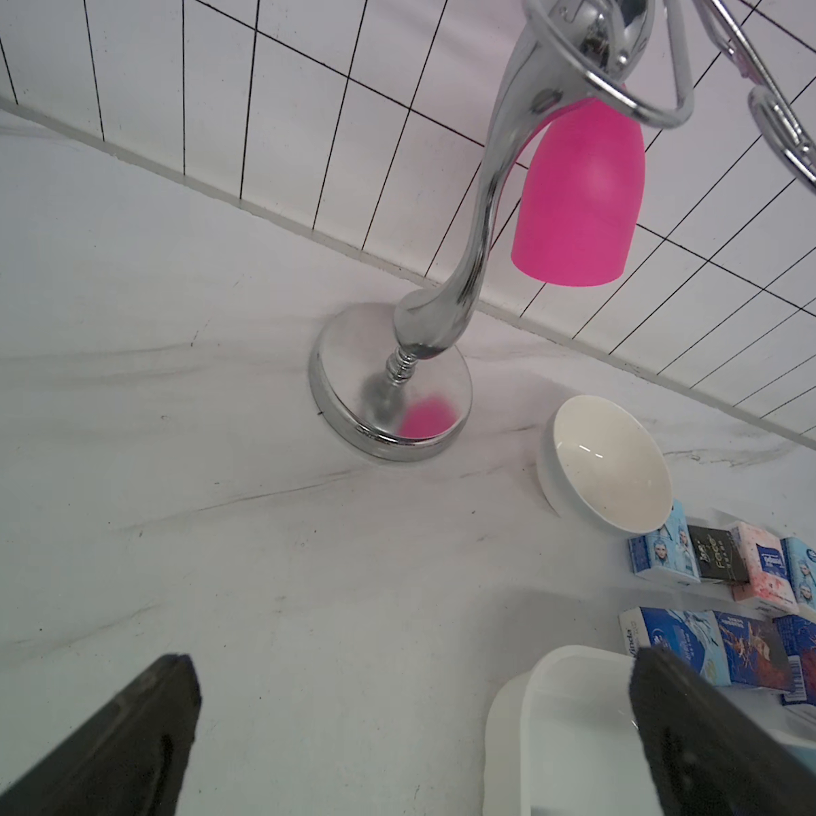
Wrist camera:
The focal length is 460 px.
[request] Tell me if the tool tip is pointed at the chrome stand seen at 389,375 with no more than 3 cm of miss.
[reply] no
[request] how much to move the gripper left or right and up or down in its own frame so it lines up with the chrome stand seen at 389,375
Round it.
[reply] left by 1 cm, then down by 6 cm
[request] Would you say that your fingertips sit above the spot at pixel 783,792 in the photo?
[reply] yes
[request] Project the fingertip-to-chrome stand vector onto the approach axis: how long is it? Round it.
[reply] 29 cm
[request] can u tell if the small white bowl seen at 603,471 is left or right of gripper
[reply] right
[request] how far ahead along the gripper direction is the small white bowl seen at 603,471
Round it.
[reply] 29 cm
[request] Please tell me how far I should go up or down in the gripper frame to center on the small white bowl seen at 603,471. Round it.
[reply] down by 15 cm
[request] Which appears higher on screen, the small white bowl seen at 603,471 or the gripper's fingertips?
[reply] the small white bowl seen at 603,471
